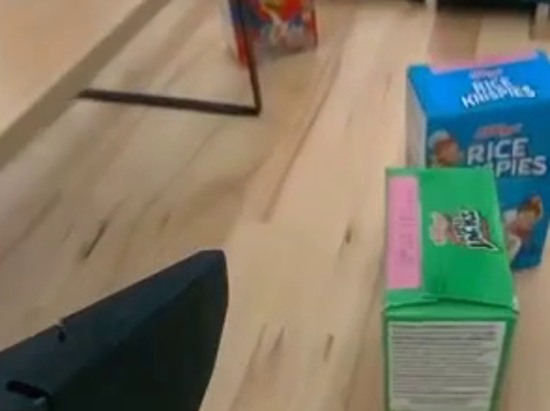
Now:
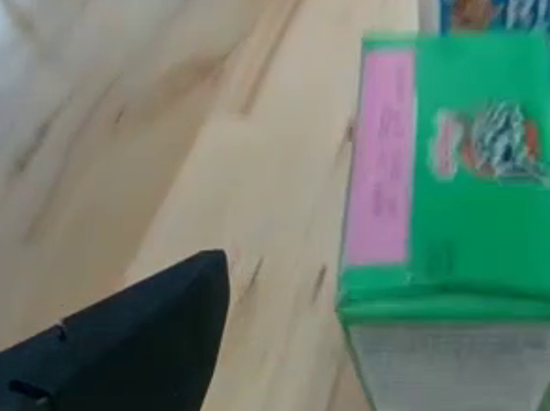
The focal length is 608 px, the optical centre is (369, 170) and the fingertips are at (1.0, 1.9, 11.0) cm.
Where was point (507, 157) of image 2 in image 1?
[472, 237]
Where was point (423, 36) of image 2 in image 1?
[415, 168]
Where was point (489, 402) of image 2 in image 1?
[461, 389]
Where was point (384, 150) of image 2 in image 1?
[402, 231]
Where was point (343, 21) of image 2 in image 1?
[339, 154]
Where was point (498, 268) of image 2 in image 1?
[469, 292]
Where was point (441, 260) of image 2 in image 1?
[438, 285]
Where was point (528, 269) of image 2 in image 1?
[485, 291]
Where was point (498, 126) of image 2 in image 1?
[466, 221]
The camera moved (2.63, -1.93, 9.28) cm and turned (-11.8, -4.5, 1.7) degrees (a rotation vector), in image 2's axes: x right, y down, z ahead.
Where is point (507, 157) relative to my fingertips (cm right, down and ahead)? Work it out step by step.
Match in image 1: (472, 237)
Lens distortion: small
Without the rotation = (472, 237) rotated by (11.8, 4.5, -1.7) degrees = (522, 107)
Shift in y = 107 - 157 = -50 px
Pixels from centre = 107 - 170 = -63 px
Depth = (focal length · move down - pixels from centre · move ahead) / shift = (608 · (-1.93) - (-63) · 9.28) / (-50) = (-1173.44 - (-584.64)) / (-50) = -588.8 / (-50) = 11.8 cm
Right of the camera = (x - centre x) · depth / focal length = (507 - 369) · 11.8 / 608 = 2.7 cm
Down from the camera = (y - centre y) · depth / focal length = (157 - 170) · 11.8 / 608 = -0.3 cm
Offset = (right, down, depth) - fingertips = (2.7, -0.3, 11.8) - (1.0, 1.9, 11.0) = (1.7, -2.2, 0.8) cm
Is that point where the fingertips would close? maybe
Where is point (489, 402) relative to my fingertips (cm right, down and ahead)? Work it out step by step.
Match in image 1: (461, 389)
Lens distortion: small
Without the rotation = (461, 389) rotated by (11.8, 4.5, -1.7) degrees = (509, 254)
Shift in y = 254 - 402 = -148 px
Pixels from centre = 254 - 170 = 84 px
Depth = (focal length · move down - pixels from centre · move ahead) / shift = (608 · (-1.93) - 84 · 9.28) / (-148) = (-1173.44 - 779.52) / (-148) = -1952.96 / (-148) = 13.2 cm
Right of the camera = (x - centre x) · depth / focal length = (489 - 369) · 13.2 / 608 = 2.6 cm
Down from the camera = (y - centre y) · depth / focal length = (402 - 170) · 13.2 / 608 = 5.0 cm
Offset = (right, down, depth) - fingertips = (2.6, 5.0, 13.2) - (1.0, 1.9, 11.0) = (1.6, 3.1, 2.2) cm
Is that point where the fingertips would close? no
